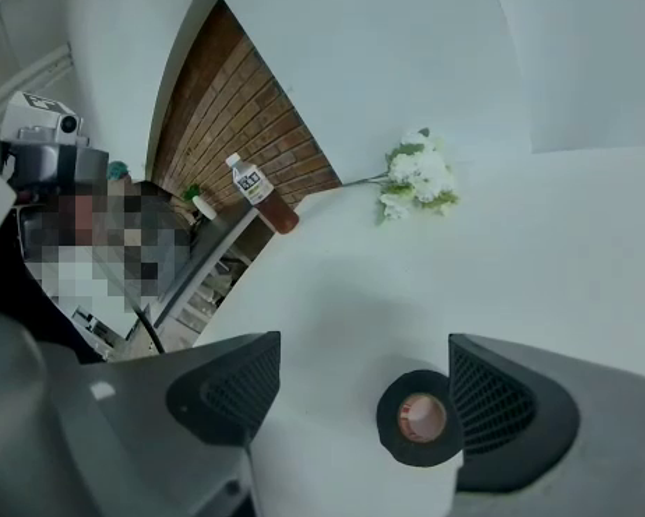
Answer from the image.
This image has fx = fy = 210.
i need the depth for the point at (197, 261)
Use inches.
36.3
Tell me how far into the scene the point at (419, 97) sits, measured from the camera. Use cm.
24.3
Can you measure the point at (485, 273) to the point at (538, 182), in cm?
15.8
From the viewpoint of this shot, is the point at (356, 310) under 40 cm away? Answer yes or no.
Yes
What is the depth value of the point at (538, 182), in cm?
17.6
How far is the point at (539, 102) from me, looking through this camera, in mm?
170
